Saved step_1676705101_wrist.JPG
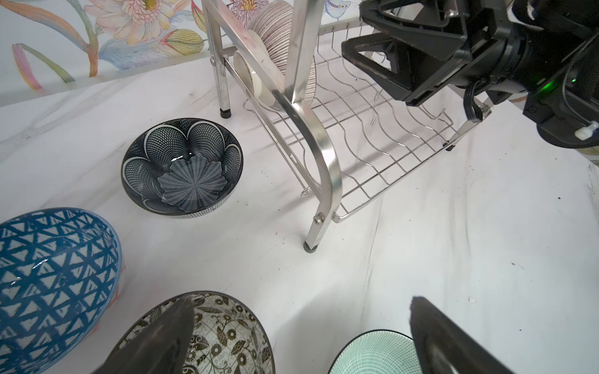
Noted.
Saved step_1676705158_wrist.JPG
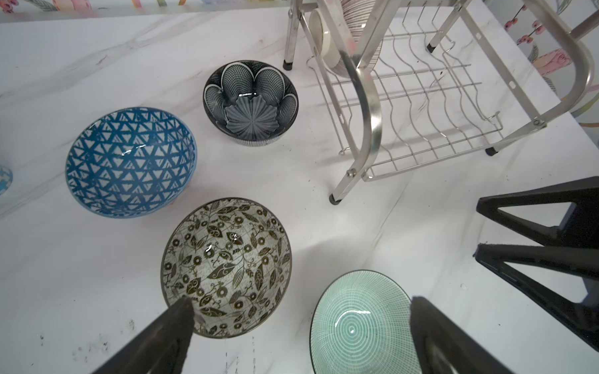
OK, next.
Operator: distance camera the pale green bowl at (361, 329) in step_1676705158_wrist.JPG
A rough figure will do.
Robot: Approximately 26 cm.
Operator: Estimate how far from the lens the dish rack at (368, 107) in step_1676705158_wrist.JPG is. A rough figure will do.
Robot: That's 18 cm.
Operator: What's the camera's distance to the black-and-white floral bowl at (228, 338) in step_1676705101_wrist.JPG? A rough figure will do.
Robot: It's roughly 20 cm from the lens.
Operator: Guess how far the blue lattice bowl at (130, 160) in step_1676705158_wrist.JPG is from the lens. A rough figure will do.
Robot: 27 cm.
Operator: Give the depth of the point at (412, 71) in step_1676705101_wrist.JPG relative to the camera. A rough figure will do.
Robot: 22 cm.
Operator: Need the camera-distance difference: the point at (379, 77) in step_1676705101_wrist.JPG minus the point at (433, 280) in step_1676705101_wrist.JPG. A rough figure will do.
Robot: Close to -6 cm.
